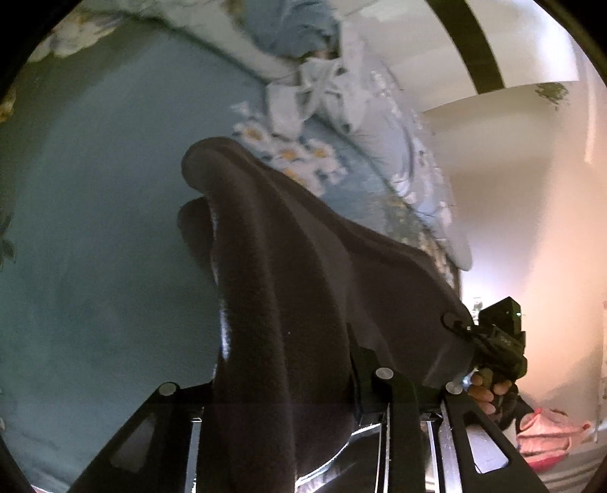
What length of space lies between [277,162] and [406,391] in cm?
31.5

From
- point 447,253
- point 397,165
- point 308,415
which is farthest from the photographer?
point 447,253

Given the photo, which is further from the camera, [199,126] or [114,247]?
[199,126]

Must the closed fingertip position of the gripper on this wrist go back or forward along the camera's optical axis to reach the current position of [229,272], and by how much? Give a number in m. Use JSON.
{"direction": "back", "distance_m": 0.043}

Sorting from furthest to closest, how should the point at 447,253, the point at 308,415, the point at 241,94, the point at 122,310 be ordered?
the point at 447,253, the point at 241,94, the point at 122,310, the point at 308,415

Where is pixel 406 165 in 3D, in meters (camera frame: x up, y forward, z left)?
(0.285, 0.588, -0.285)

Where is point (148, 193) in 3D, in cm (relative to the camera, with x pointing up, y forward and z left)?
(6.5, 17.2, 14.7)

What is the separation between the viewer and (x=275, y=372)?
0.072 meters

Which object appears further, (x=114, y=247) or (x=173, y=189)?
(x=173, y=189)

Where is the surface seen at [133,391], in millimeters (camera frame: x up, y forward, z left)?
(-111, 137, 150)

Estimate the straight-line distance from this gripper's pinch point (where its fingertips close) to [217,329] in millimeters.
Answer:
121

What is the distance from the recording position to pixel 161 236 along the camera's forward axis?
0.592ft

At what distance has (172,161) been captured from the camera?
0.190 metres

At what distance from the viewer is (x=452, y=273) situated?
1.024 metres

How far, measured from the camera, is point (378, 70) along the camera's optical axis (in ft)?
2.468

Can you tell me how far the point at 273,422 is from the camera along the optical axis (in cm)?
6.2

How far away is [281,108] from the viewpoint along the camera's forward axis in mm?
316

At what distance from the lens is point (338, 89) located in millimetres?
366

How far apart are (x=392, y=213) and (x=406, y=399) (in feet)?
1.809

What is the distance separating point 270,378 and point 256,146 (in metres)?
0.291

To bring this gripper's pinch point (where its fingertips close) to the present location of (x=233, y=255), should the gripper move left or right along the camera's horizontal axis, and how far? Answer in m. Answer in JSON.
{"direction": "left", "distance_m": 0.029}

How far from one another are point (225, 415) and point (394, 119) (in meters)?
0.799

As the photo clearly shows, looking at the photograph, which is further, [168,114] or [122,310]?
[168,114]

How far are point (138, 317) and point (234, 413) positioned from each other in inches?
6.01

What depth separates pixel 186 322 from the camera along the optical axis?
18.8 cm

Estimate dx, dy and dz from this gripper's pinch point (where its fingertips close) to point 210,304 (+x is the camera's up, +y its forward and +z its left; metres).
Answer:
(-0.004, 0.078, 0.093)

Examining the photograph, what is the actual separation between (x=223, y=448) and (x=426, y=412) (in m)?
0.069
